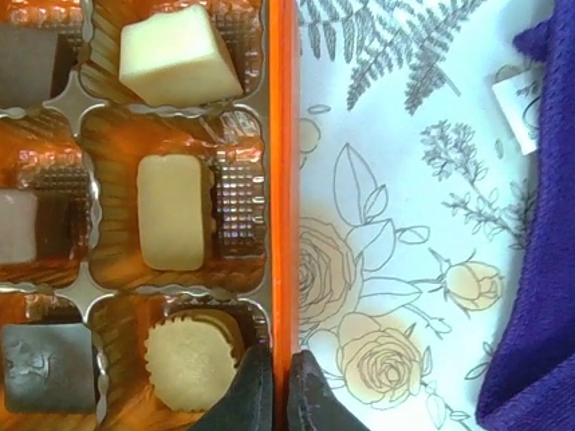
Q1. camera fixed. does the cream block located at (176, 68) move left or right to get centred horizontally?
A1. right

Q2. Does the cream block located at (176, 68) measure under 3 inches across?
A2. yes

